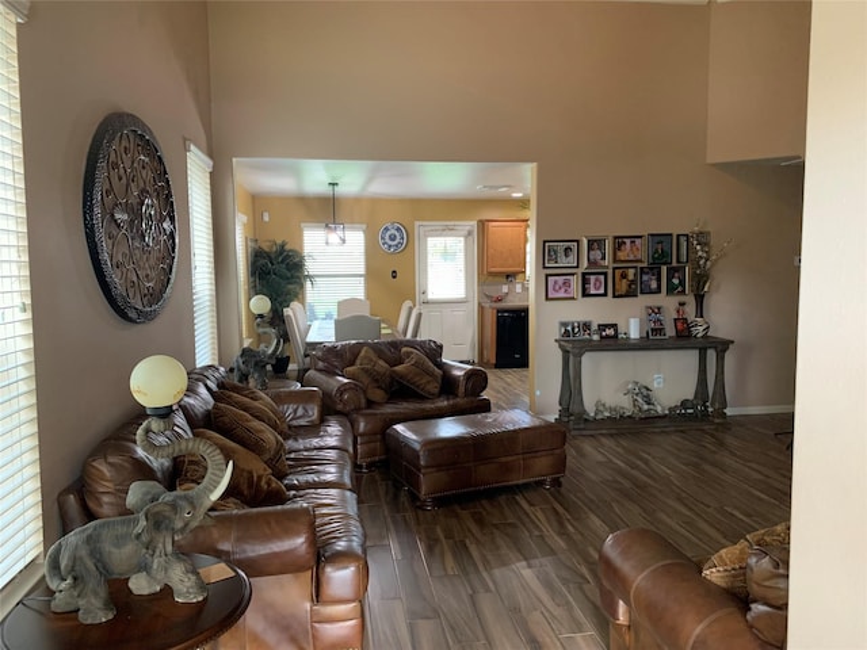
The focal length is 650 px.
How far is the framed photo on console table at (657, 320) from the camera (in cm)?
609.8
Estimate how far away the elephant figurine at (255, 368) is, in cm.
458.6
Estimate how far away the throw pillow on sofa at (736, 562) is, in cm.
183.8
